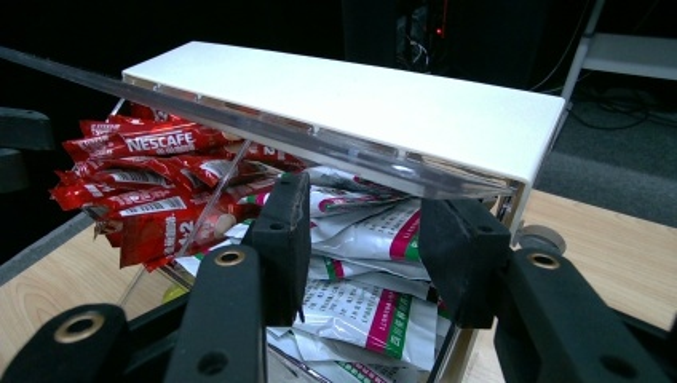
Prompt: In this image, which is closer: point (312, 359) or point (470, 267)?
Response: point (470, 267)

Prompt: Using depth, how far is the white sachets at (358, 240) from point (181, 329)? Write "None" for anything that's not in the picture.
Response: 104 mm

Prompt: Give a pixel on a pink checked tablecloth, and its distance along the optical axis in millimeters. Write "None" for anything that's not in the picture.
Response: None

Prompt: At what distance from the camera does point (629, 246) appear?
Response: 375 mm

